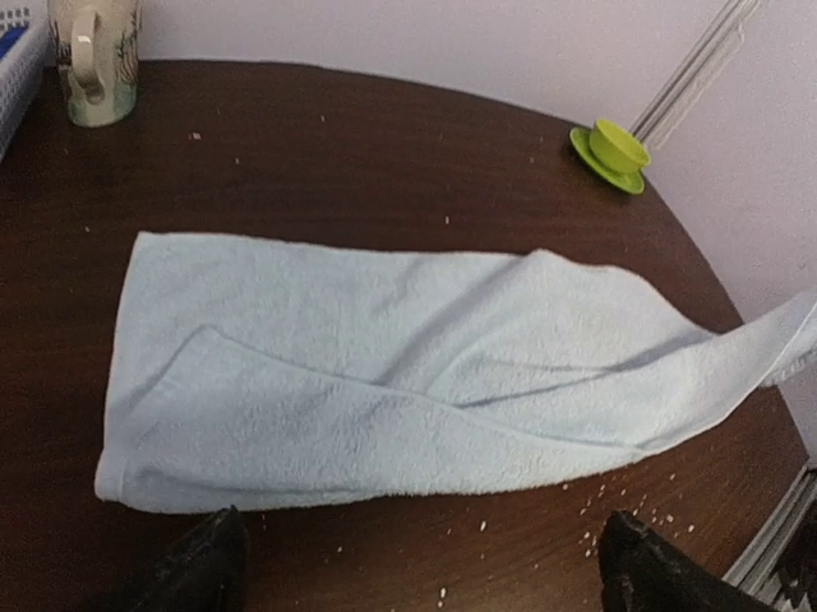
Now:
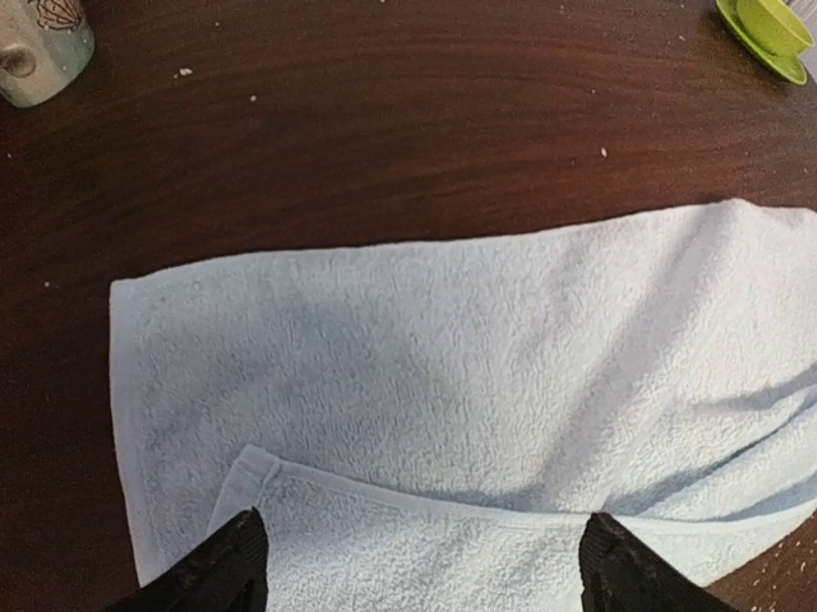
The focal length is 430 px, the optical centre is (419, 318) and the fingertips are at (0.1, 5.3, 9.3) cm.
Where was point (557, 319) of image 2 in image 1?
[398, 295]
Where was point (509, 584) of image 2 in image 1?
[357, 422]
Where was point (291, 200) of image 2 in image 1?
[253, 214]
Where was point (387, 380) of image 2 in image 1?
[294, 308]
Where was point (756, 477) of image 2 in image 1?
[551, 408]
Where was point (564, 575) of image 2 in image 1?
[393, 420]
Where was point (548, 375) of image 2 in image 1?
[391, 323]
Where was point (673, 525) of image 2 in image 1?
[480, 420]
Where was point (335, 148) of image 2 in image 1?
[283, 195]
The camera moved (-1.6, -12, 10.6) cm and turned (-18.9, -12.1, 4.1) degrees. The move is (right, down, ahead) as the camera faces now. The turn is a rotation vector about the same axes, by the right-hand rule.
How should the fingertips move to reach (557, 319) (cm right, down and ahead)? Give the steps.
Same point in image 1: (398, 295)
Lens distortion: small
Without the rotation = (398, 295) rotated by (18.9, 12.1, -4.1) degrees = (485, 141)
Parallax in y = 141 − 319 = -178 px
Pixels from centre = 141 − 318 = -177 px
Depth = (focal length × move down − pixels from centre × move ahead) ÷ parallax = (430 × (-12) − (-177) × 10.6) ÷ (-178) = (-5160 − (-1876.2)) ÷ (-178) = -3283.8 ÷ (-178) = 18.4 cm
Right of the camera ≈ 6.1 cm
Down from the camera ≈ 0.0 cm
From the fingertips = (right, down, depth) − fingertips = (6.1, 0.0, 18.4) − (0.1, 5.3, 9.3) = (6.0, -5.3, 9.1) cm
Would the fingertips close on that exact spot? no
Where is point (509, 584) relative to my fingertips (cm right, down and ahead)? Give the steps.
Same point in image 1: (357, 422)
Lens distortion: too large to triangulate
Estimated depth ≈ 14.3 cm
Right of the camera ≈ 3.5 cm
Down from the camera ≈ 10.4 cm
From the fingertips = (right, down, depth) − fingertips = (3.5, 10.4, 14.3) − (0.1, 5.3, 9.3) = (3.4, 5.1, 5.0) cm
Would the fingertips close on that exact spot? no
